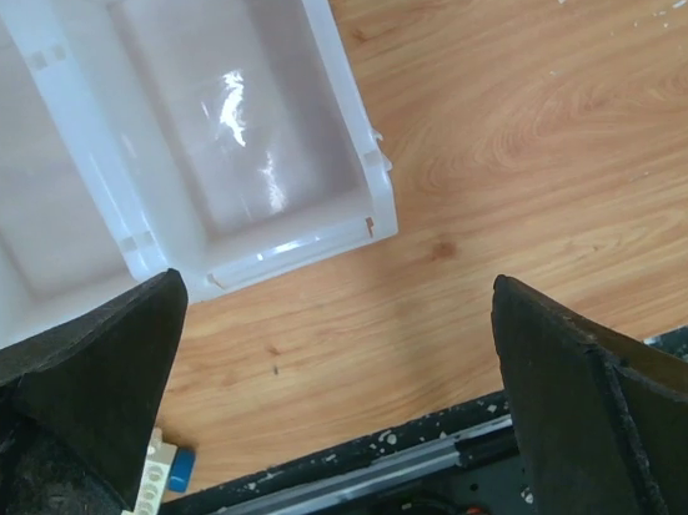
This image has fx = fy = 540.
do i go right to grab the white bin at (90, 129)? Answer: no
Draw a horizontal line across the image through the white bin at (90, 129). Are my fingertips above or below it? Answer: In the image, the fingertips are below the white bin at (90, 129).
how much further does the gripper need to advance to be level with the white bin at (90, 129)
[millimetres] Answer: About 100 millimetres along the axis.
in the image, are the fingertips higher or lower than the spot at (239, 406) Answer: The fingertips are higher in the image.
